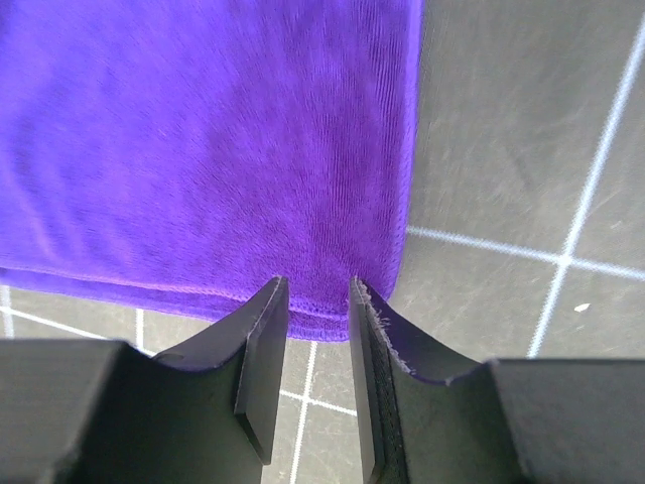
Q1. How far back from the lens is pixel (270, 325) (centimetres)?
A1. 9.8 centimetres

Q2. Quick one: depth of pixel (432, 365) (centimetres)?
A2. 7.2 centimetres

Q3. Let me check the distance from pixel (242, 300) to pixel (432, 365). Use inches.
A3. 6.0 inches

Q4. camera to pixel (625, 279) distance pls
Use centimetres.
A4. 16.7 centimetres

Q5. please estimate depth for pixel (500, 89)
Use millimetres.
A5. 160 millimetres

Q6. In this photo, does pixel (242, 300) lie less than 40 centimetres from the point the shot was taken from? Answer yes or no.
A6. yes

